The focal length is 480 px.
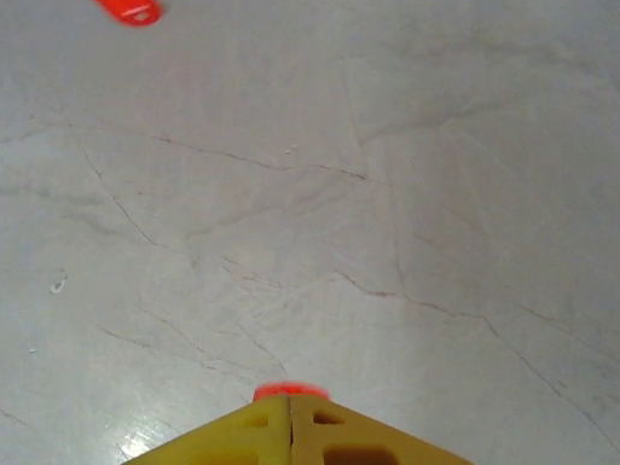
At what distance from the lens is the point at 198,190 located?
0.228 metres

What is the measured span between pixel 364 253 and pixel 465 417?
0.279 feet

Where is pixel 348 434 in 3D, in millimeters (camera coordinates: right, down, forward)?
(6, 32, 74)

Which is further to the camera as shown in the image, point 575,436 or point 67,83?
point 67,83

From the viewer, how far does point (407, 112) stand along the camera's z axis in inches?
8.76

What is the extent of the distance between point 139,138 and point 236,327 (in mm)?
105

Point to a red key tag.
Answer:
[289, 391]

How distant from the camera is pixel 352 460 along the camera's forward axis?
7.2 centimetres

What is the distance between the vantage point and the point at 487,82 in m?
0.220

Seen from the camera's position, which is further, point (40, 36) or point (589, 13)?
point (40, 36)

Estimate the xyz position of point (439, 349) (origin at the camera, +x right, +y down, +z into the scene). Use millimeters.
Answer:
(58, 52, 214)

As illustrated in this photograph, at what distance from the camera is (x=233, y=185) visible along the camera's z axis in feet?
0.745

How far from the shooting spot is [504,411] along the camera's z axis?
0.688ft

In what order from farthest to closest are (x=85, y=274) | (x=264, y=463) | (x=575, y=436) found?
(x=85, y=274) → (x=575, y=436) → (x=264, y=463)

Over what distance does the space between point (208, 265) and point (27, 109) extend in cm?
12.8

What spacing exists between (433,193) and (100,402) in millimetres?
188

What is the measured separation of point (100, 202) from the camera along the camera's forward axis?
0.762 ft

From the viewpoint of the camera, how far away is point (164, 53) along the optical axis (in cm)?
23.5
